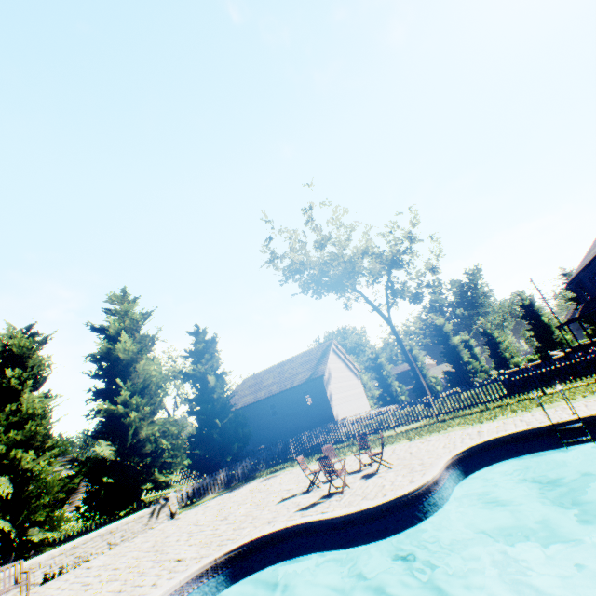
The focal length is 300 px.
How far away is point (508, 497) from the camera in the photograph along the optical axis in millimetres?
9070

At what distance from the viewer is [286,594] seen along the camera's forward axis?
725 cm

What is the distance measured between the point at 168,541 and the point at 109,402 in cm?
1019

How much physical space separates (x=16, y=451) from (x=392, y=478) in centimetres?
1470

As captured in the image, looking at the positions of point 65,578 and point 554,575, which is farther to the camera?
point 65,578

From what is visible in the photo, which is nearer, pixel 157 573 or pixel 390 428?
pixel 157 573

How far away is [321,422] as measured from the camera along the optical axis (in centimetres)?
3200

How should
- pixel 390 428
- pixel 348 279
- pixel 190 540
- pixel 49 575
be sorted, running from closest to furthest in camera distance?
pixel 190 540 < pixel 49 575 < pixel 390 428 < pixel 348 279

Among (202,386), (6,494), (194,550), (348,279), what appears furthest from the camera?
(348,279)

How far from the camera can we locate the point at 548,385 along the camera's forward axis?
14828 mm

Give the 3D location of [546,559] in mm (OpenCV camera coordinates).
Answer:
(6197, 6523, 7441)

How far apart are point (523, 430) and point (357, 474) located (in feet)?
18.4

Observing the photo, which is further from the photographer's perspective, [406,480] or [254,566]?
[406,480]

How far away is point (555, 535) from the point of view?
819cm

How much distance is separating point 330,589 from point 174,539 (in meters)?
5.93

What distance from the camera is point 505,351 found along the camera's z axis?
3988 centimetres

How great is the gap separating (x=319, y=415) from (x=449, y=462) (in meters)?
24.6

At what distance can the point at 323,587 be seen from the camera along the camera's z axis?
7141 mm

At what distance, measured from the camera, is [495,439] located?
31.5 feet

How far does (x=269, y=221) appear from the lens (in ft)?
105

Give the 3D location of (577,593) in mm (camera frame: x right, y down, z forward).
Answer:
(5807, 6135, 6184)

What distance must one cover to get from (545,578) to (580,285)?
32919mm

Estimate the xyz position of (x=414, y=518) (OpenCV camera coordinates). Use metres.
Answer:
(2.81, 5.29, 7.16)
